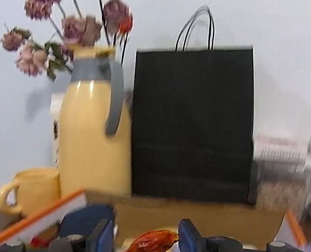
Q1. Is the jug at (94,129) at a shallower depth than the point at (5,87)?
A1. yes

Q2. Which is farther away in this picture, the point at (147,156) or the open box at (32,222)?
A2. point at (147,156)

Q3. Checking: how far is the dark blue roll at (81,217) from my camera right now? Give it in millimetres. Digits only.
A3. 314

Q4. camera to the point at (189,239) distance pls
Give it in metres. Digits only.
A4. 0.104

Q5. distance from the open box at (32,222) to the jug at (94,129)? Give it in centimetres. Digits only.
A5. 19.9

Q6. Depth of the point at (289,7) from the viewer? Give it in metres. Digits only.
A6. 0.554

